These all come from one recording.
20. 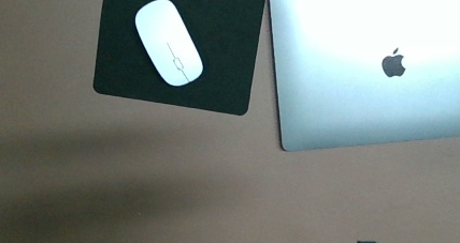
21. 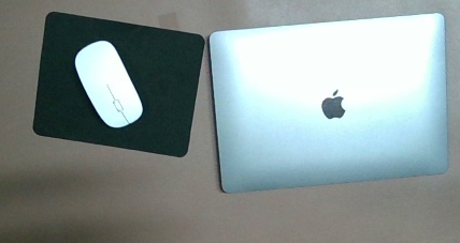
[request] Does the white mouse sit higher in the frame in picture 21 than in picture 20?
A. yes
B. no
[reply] B.
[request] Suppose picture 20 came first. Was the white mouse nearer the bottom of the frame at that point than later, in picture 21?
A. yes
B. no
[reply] B.
